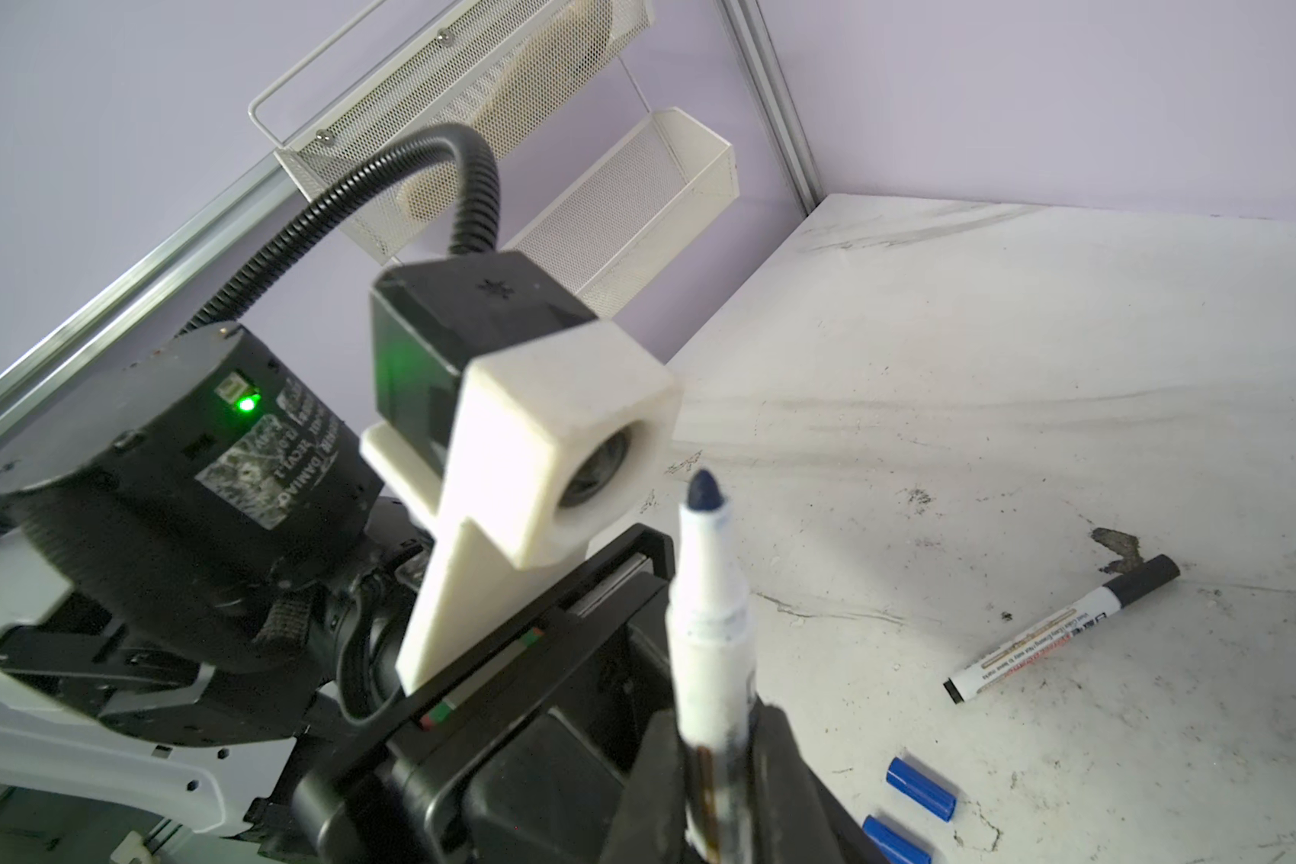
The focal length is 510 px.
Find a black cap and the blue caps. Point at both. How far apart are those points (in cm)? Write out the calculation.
Black cap: at (1143, 582), depth: about 27.9 cm
Blue caps: at (921, 786), depth: about 27.9 cm
Difference in the image plane: about 16.0 cm
Depth difference = 27.9 - 27.9 = 0.0 cm
Straight-line distance = sqrt(difference in the image plane^2 + depth difference^2) = sqrt(16.0^2 + 0.0^2) = 16.0 cm
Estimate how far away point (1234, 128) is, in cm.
35.6
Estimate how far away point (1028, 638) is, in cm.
28.9
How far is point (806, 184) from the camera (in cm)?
74.8
